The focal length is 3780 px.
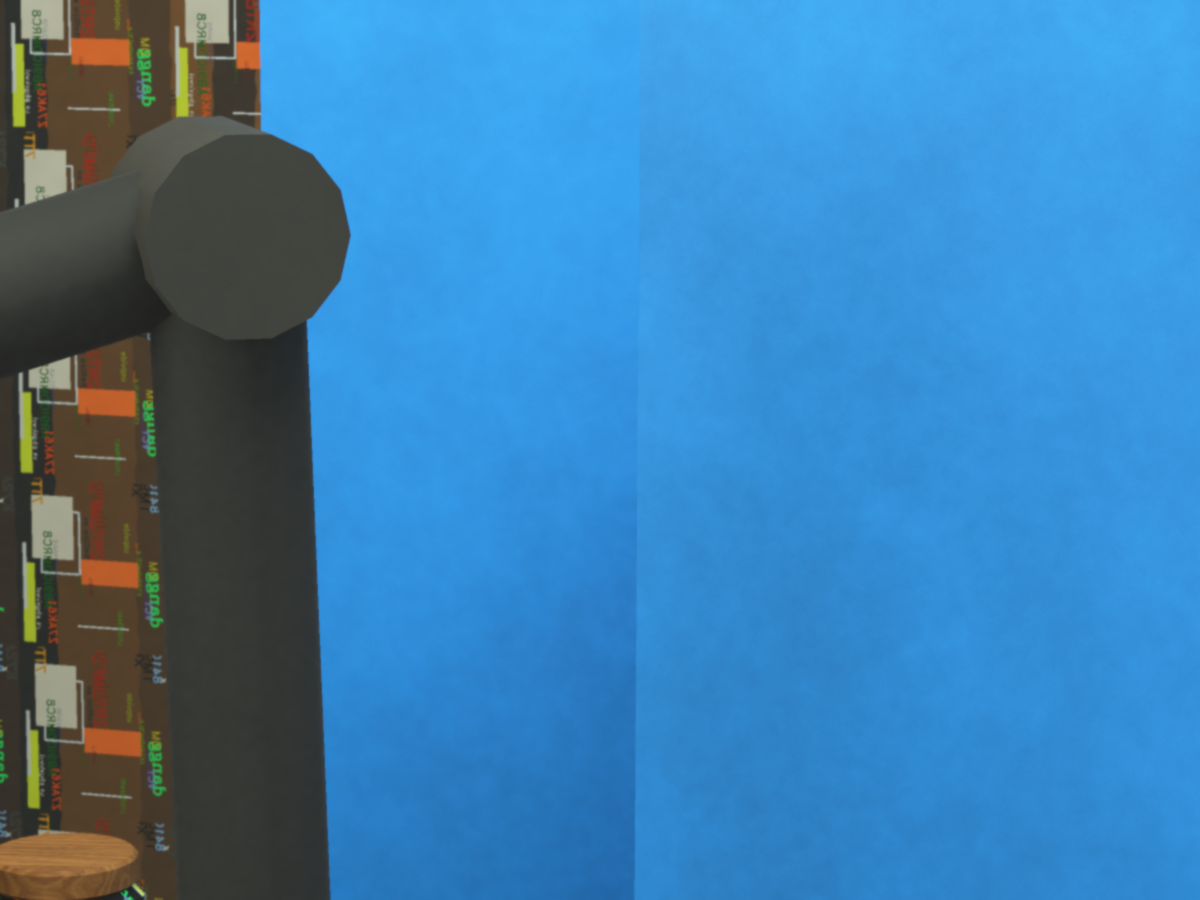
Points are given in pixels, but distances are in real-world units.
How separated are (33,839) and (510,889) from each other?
0.754 feet

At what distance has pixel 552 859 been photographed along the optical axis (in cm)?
175.5

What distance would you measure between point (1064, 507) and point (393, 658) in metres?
0.57

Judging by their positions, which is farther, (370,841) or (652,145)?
(370,841)

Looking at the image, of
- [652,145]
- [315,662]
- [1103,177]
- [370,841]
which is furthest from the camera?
[370,841]

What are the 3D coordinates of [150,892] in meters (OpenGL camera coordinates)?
(-0.500, -0.492, -4.201)

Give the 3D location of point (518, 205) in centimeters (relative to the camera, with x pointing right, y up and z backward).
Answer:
(-3.7, 11.0, -170.7)

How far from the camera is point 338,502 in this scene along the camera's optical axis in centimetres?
175.2

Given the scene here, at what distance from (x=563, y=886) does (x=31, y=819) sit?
2557 millimetres

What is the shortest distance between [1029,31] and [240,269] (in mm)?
292

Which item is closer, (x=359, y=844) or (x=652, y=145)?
(x=652, y=145)

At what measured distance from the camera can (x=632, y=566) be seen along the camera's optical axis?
172.2cm

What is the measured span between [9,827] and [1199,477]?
124.25 inches

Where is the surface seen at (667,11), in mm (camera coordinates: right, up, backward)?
(23, 151, -1303)

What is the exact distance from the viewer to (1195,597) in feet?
4.05

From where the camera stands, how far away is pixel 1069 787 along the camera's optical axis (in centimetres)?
126.8

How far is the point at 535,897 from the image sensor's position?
1760 millimetres

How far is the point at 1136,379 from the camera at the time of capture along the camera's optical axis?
1234mm

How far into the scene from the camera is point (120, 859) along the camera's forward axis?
69.27 inches

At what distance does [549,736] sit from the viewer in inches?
68.71

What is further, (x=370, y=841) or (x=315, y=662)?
(x=370, y=841)

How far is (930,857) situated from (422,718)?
0.50 meters

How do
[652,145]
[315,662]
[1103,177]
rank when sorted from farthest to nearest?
[652,145], [1103,177], [315,662]
